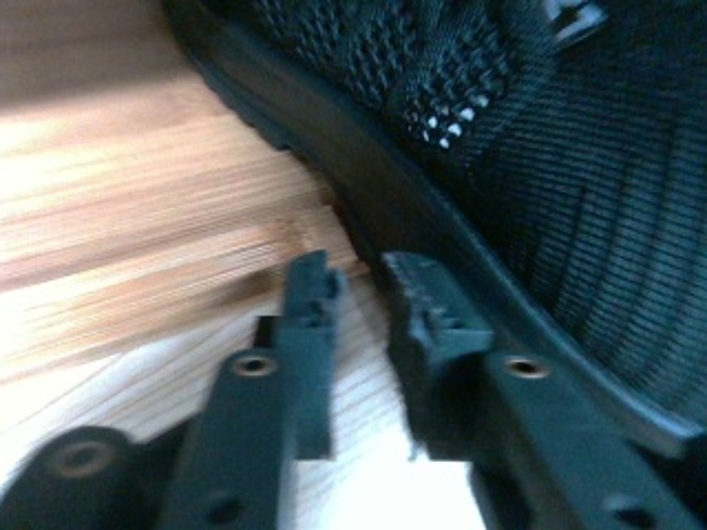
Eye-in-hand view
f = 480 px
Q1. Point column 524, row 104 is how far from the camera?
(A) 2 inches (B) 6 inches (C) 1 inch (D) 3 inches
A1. (D)

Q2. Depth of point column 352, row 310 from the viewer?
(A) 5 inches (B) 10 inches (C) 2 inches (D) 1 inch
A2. (A)

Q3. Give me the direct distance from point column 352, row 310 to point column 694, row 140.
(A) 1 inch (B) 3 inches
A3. (B)

